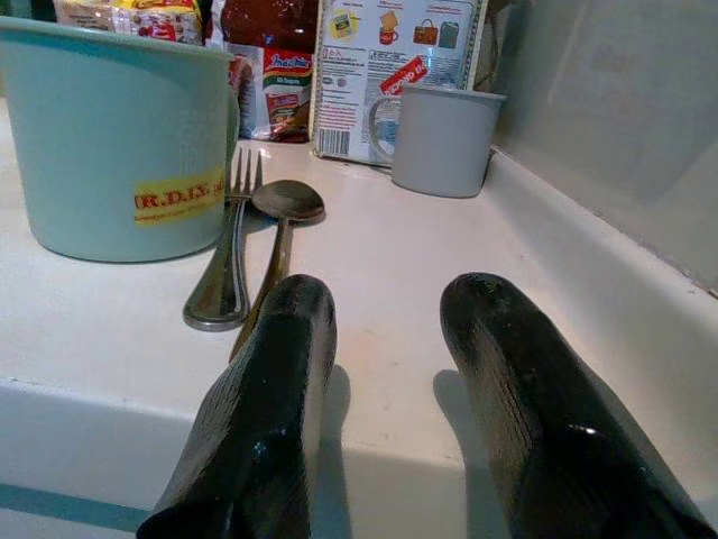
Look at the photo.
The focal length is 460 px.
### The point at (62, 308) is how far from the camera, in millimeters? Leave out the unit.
140

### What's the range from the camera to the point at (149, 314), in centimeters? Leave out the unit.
14.4

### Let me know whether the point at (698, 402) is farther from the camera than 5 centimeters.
Yep.

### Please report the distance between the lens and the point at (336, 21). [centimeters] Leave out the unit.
39.9

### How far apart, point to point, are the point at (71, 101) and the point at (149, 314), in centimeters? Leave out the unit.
7.4

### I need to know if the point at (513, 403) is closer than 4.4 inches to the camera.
Yep.

